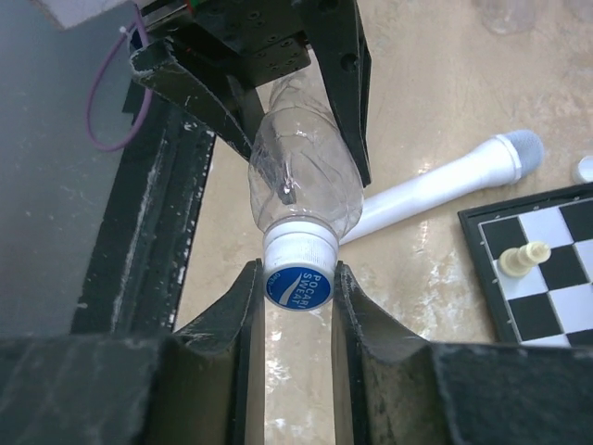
Q1. Judging by the camera image, is 'the gripper is not to the right of the white microphone' true or false?
1. true
2. false
A1. 1

Q2. If the robot pushed the bottle near x=306, y=185 sideways toward the white microphone, would it push to the right or left, as seen by the camera?
1. left
2. right
A2. 2

Q3. If a torch held at the camera lights two identical objects, which ends up lit more strongly, the white microphone or the cap near x=299, y=247?
1. the cap
2. the white microphone
A3. 1

Q4. Suppose both were swapped for identical balls at the same spots. Which ball would appear tinier, the cap near x=299, y=247 or the white microphone?
1. the cap
2. the white microphone
A4. 2

